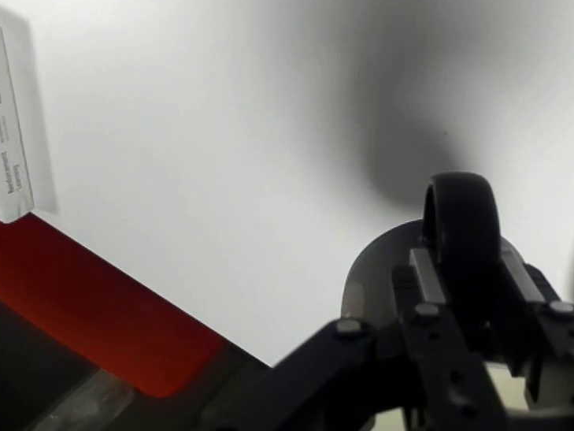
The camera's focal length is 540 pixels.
[request] What margin of depth does pixel (186, 113) have over pixel (498, 121)?
[reply] 15.3 centimetres
[request] Identify the one closer to the camera: pixel (316, 121) or pixel (194, 294).
[reply] Pixel (316, 121)
[request] Please tell me the depth of pixel (496, 195) as seen from the camera.
[reply] 34.8 centimetres
[request] What's the distance to pixel (46, 343) from the camera position?
[reply] 300.8 centimetres
[request] From where this photo was taken, how far away is pixel (172, 243)?
[reply] 58.6 centimetres
